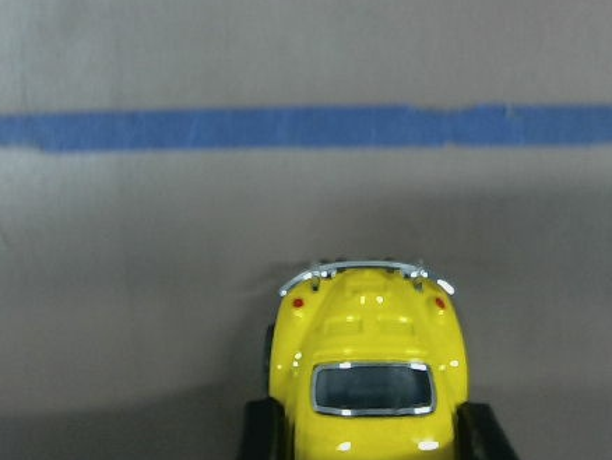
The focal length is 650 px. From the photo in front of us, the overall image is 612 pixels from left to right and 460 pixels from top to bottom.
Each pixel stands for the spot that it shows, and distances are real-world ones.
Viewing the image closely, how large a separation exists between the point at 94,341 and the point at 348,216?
0.246 feet

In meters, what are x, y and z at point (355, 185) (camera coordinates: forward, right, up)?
(0.163, 0.013, 0.011)

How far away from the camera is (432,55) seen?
0.513 feet

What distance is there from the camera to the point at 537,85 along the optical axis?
0.512 feet

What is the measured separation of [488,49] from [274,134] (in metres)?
0.056

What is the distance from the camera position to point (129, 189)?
0.545 ft

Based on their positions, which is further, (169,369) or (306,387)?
(169,369)

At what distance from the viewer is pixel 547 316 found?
0.542ft

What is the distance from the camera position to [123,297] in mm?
171

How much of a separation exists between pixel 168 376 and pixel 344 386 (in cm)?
5.8

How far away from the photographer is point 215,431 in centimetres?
17.6

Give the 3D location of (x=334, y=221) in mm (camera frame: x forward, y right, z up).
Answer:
(164, 7, 2)

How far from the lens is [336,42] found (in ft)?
0.515

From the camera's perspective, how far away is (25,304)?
173 mm

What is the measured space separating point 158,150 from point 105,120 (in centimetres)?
1.5

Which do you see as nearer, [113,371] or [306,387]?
[306,387]

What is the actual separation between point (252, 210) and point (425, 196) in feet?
0.145

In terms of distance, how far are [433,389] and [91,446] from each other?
0.319 ft

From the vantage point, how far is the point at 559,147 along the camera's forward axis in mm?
158

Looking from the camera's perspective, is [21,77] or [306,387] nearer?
[306,387]

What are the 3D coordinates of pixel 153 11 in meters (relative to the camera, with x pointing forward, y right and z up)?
(0.158, -0.038, 0.054)
